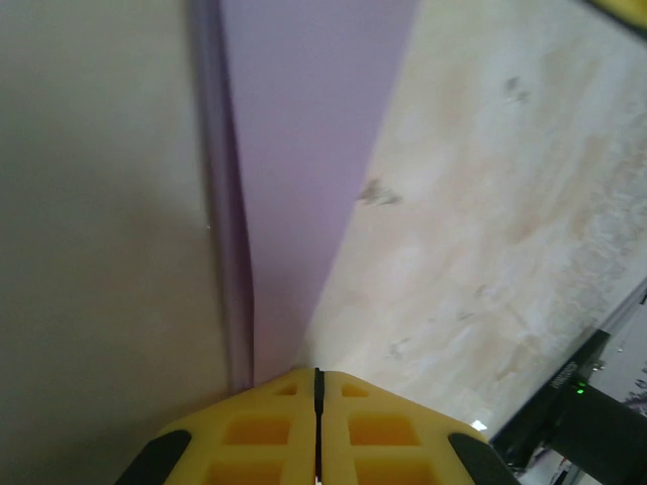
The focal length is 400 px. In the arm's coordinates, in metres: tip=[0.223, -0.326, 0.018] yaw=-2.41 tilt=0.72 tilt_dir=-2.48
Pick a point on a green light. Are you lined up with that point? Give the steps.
Green light: pixel (579, 392)
Spot straight below the gripper: (308, 380)
Error right in the picture ~ 0.263 m
Error up in the picture ~ -0.182 m
Picture right, in the arm's axes = (cos(yaw), sin(yaw)) = (cos(-2.41), sin(-2.41)) = (-0.744, -0.668)
Picture up, in the arm's axes = (-sin(yaw), cos(yaw)) = (0.668, -0.744)
Move = error right * picture right + error up * picture up = 0.263 * (-0.744, -0.668) + (-0.182) * (0.668, -0.744) = (-0.317, -0.040) m
New position = tip + move = (0.223, -0.326) + (-0.317, -0.040) = (-0.094, -0.366) m
Length of the move = sqrt((-0.317)**2 + (-0.040)**2) = 0.320 m
Lined up (within 0.02 m)? 0.320 >= 0.02, so no
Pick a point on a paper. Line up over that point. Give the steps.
Paper: pixel (303, 152)
Spot straight below the gripper: (308, 380)
Error right in the picture ~ -0.002 m
Error up in the picture ~ 0.057 m
Picture right, in the arm's axes = (cos(yaw), sin(yaw)) = (cos(-2.41), sin(-2.41)) = (-0.744, -0.668)
Picture up, in the arm's axes = (-sin(yaw), cos(yaw)) = (0.668, -0.744)
Move = error right * picture right + error up * picture up = -0.002 * (-0.744, -0.668) + 0.057 * (0.668, -0.744) = (0.040, -0.041) m
New position = tip + move = (0.223, -0.326) + (0.040, -0.041) = (0.263, -0.367) m
Length of the move = sqrt(0.040**2 + (-0.041)**2) = 0.057 m
Lined up before moving (within 0.02 m)? 0.057 >= 0.02, so no
